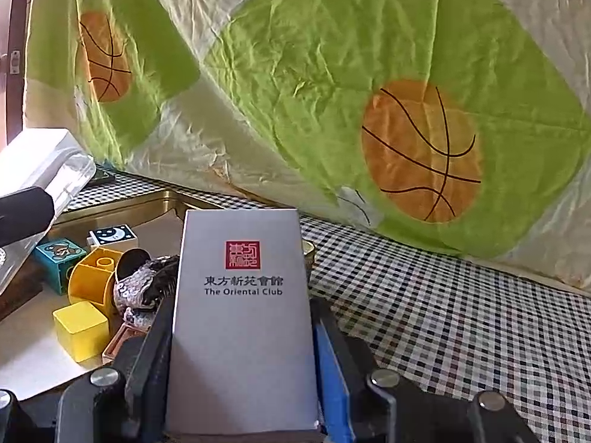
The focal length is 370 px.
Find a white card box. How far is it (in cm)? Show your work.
Position in the image: (243, 315)
Opposite edges: (173, 330), (311, 328)
Apparent size = √((311 − 173)² + (330 − 328)²) = 138 px
True size ≈ 3.9 cm
Distance from the camera = focal length × true size ÷ apparent size = 370 × 3.9 ÷ 138 = 10.5 cm
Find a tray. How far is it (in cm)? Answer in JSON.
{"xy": [140, 204], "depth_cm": 38.2}
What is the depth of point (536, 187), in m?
0.323
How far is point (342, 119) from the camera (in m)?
0.416
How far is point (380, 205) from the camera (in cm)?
42.8
